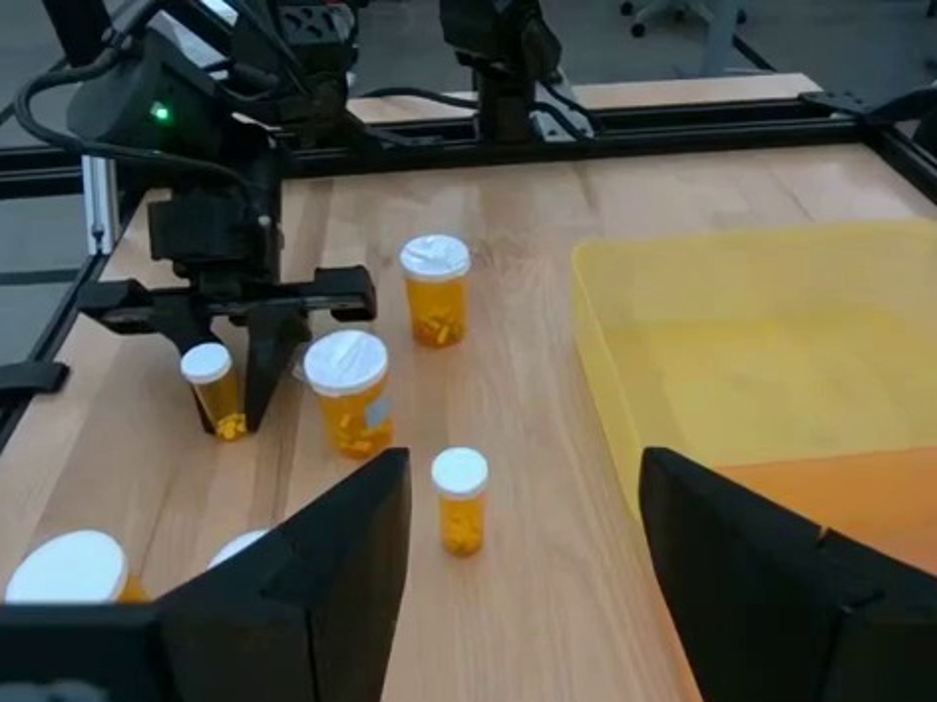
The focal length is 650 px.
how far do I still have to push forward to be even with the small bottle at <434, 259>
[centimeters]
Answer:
31.5 cm
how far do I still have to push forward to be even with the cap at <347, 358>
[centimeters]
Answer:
23.6 cm
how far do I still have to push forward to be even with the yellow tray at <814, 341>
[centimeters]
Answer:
32.5 cm
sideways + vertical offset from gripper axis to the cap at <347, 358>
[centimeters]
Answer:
7.5 cm left, then 6.7 cm down
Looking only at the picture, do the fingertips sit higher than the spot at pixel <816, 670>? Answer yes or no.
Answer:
yes
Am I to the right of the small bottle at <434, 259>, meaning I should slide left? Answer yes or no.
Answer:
yes
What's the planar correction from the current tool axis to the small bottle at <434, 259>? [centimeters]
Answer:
2.9 cm left, then 2.8 cm down
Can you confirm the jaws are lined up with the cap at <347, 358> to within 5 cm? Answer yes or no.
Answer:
no
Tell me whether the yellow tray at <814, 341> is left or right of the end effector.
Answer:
right
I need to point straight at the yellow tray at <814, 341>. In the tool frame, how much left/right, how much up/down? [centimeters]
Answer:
23.2 cm right, then 8.7 cm down
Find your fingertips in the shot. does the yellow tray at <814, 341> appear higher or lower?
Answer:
higher
